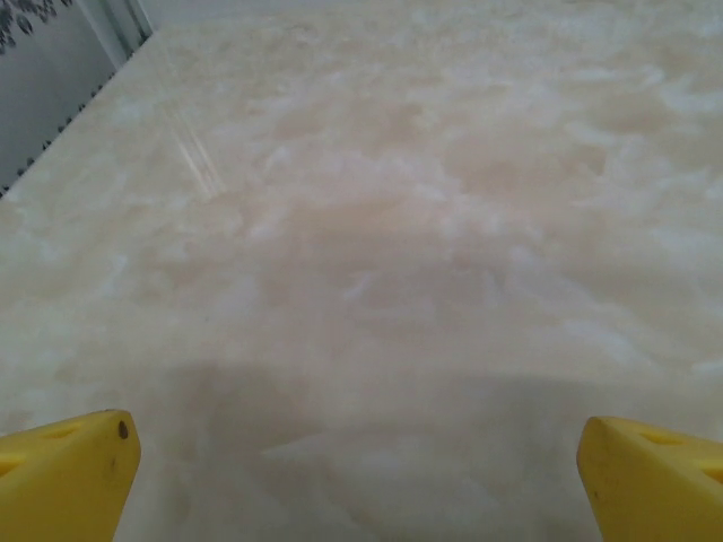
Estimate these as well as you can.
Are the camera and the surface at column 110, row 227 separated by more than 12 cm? Yes
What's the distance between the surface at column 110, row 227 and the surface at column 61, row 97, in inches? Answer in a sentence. The distance from the surface at column 110, row 227 to the surface at column 61, row 97 is 9.7 in.
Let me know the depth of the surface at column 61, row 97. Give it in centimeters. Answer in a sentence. The z-distance from the camera to the surface at column 61, row 97 is 38.7 cm.
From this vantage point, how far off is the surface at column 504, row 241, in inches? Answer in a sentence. The estimated depth of the surface at column 504, row 241 from the camera is 6.9 in.
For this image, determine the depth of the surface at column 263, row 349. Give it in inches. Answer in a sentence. Measured from the camera, the surface at column 263, row 349 is 6.4 in away.
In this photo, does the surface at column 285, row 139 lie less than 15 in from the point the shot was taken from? Yes
